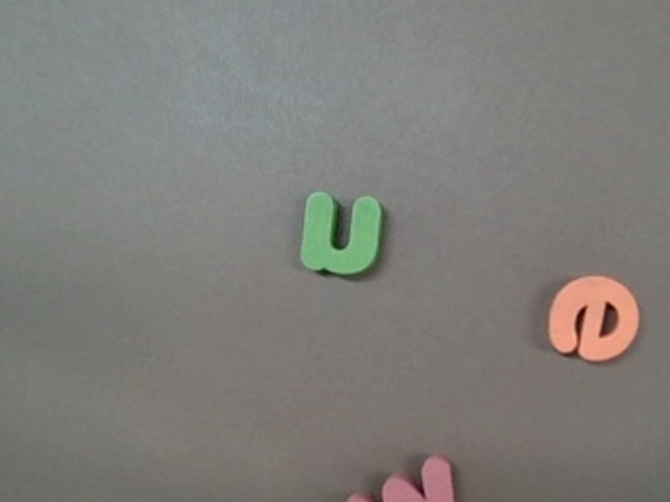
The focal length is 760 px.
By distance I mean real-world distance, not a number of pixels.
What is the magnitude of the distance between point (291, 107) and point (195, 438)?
112 mm

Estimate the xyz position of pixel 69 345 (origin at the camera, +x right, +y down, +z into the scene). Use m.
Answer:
(-0.089, 0.032, 0.257)

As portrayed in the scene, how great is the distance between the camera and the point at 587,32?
0.23m

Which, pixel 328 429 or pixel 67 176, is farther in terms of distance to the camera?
pixel 67 176

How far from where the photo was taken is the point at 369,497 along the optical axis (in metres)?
0.23

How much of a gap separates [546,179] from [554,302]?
0.04 m

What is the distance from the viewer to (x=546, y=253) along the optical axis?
0.23 m

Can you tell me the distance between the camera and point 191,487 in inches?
9.68

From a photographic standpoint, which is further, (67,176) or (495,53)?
(67,176)

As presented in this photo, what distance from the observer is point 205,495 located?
0.24m

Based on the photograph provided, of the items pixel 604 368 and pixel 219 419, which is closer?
pixel 604 368

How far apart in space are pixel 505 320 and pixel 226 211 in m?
0.10

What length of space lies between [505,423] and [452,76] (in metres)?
0.11

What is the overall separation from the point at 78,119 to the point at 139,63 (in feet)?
0.09

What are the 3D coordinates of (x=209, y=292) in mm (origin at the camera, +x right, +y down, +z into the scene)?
(-40, 14, 249)

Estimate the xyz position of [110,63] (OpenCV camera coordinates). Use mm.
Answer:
(-73, -61, 260)

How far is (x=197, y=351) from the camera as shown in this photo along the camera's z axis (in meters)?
0.25

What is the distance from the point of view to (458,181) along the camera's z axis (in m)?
0.24

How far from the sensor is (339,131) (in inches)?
9.61

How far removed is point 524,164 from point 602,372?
0.07 meters

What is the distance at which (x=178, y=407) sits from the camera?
24.8cm
